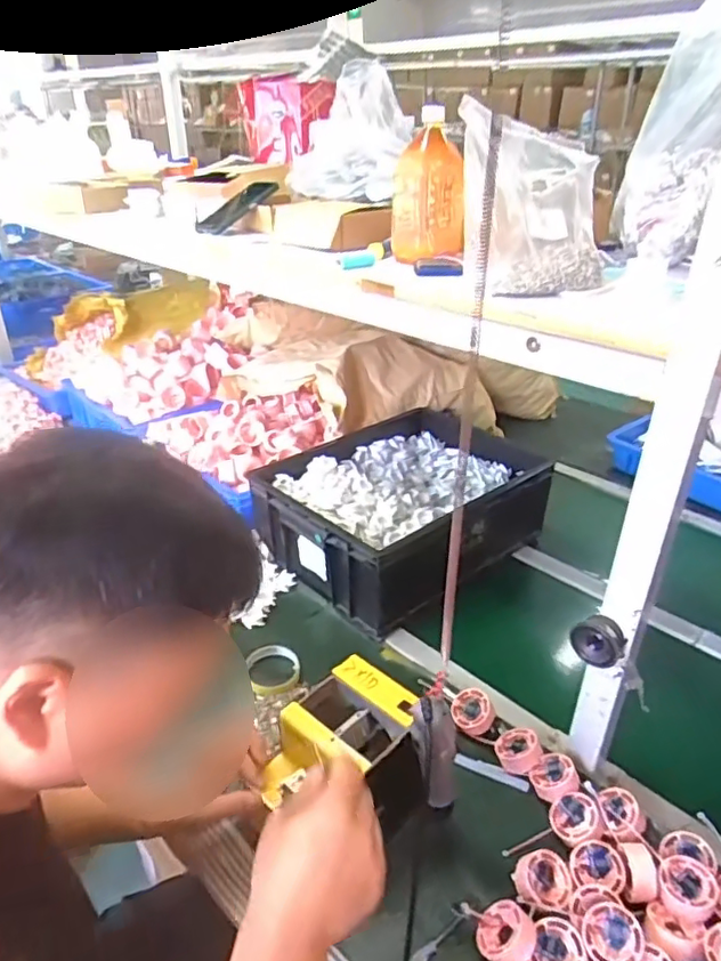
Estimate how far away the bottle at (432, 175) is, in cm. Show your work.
Endpoints: (428, 105), (428, 260)
True span ~ 21.6 cm
Apparent span = 260 - 105 = 155 px
Focal length ~ 650 px
Distance = focal length * true span / apparent span = 650 * 21.6 / 155 = 90.6 cm
